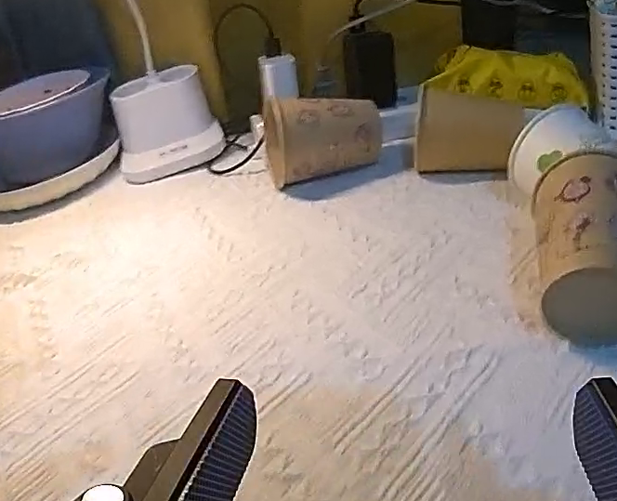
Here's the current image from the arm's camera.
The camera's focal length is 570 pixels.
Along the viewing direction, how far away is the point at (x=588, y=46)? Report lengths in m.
~0.51m
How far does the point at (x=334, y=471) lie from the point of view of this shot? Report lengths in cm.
~22cm
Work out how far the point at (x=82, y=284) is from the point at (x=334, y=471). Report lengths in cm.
~24cm
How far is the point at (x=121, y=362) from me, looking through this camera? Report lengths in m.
~0.30m
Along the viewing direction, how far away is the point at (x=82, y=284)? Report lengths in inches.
~15in
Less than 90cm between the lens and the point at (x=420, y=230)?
Yes
